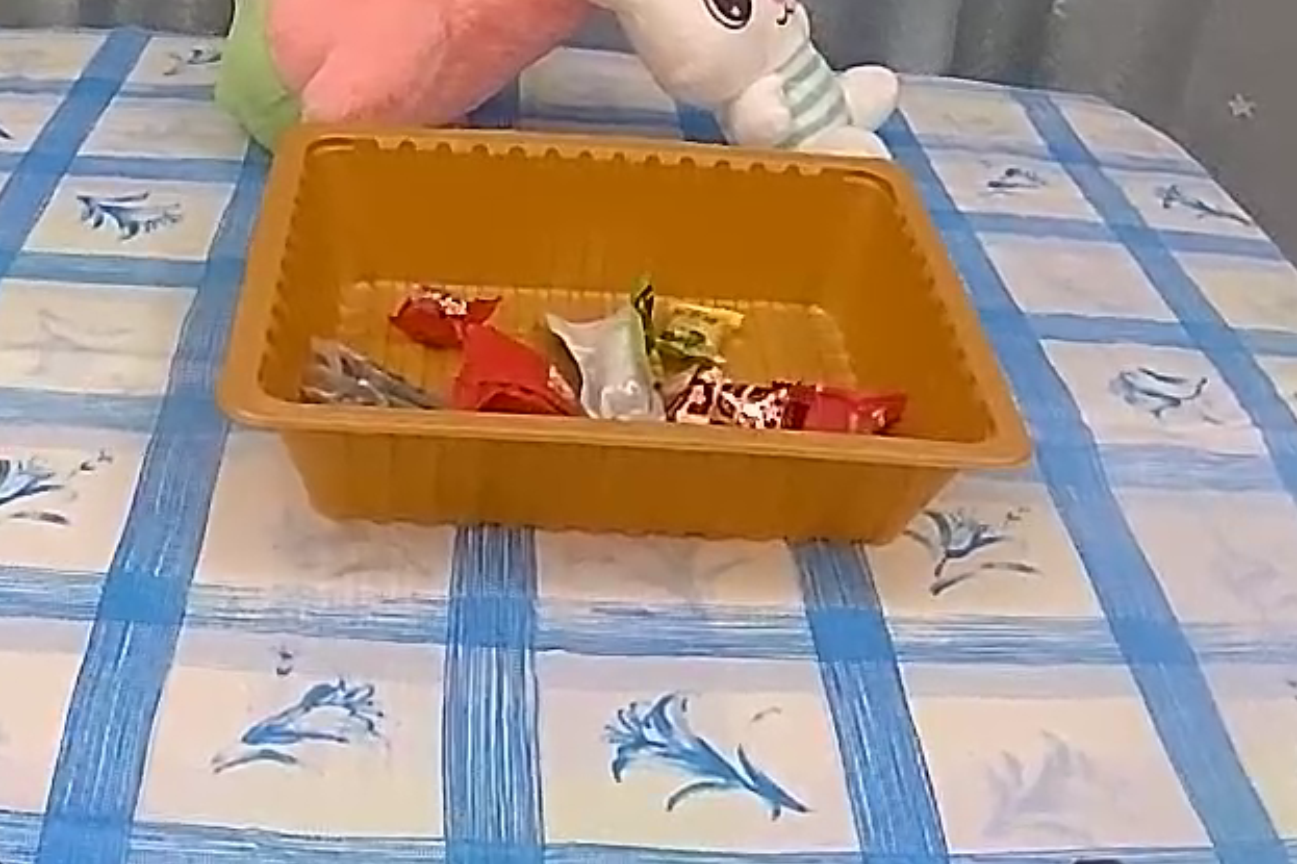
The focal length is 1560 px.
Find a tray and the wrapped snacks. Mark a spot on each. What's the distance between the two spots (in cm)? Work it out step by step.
Tray: at (619, 481), depth ≈ 52.1 cm
Wrapped snacks: at (615, 367), depth ≈ 58.6 cm
Gap across the image ≈ 4.4 cm
Depth gap = 58.6 - 52.1 = 6.5 cm
Straight-line distance = sqrt(gap across the image^2 + depth gap^2) = sqrt(4.4^2 + 6.5^2) = 7.8 cm
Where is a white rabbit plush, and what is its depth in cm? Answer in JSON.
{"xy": [750, 23], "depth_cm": 71.0}
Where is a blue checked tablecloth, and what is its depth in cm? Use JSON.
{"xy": [375, 846], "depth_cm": 42.5}
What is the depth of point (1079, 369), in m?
0.671
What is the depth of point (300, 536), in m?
0.534
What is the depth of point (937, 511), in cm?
57.7
